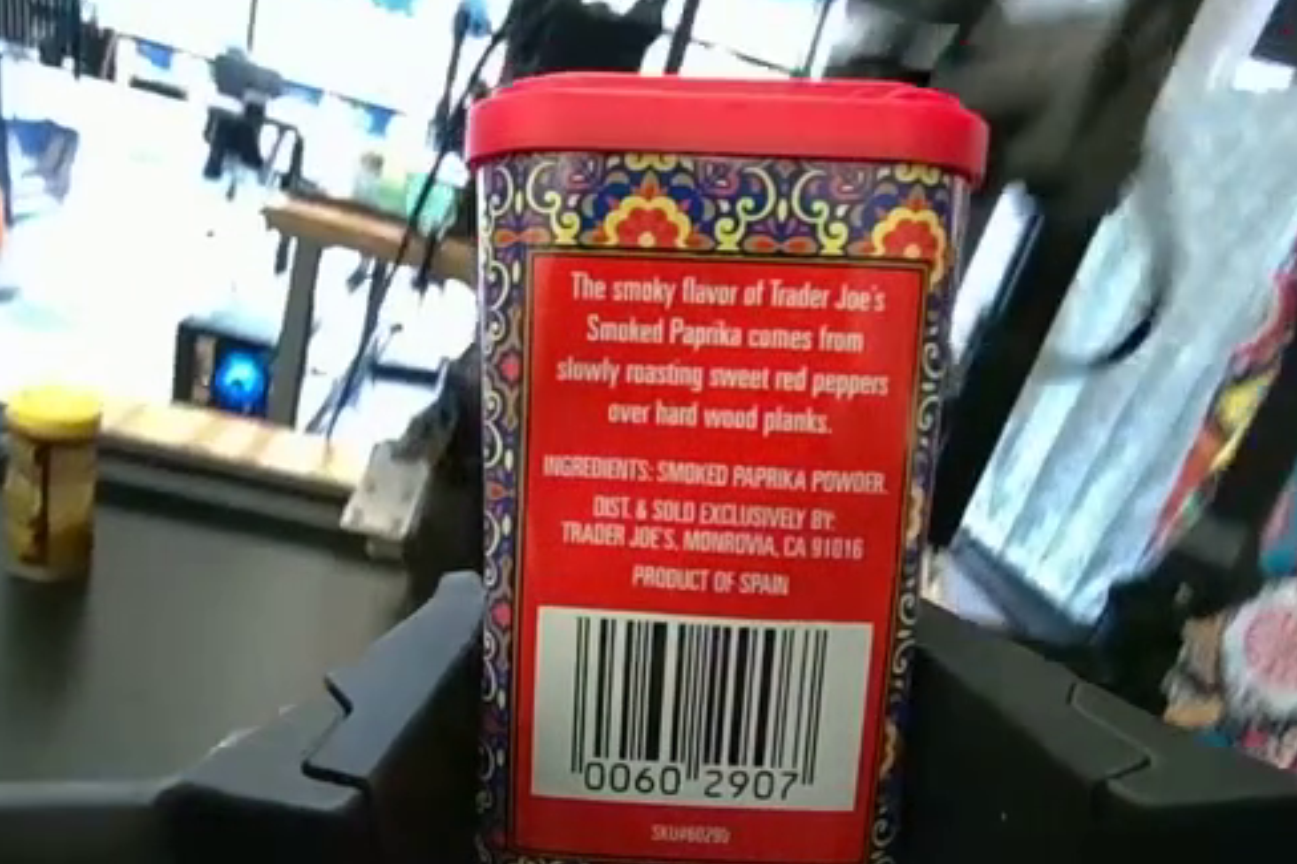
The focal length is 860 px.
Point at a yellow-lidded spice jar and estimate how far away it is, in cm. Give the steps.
Position in the image: (54, 416)
Opposite edges: (48, 578), (55, 387)
Span in the image = √((55 - 48)² + (578 - 387)²) = 191 px
Real span ≈ 12.0 cm
Depth = focal length × real span / span in the image = 860 × 12.0 / 191 = 54.0 cm
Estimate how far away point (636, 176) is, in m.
0.072
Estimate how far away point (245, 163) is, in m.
3.585
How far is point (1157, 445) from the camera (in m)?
2.786
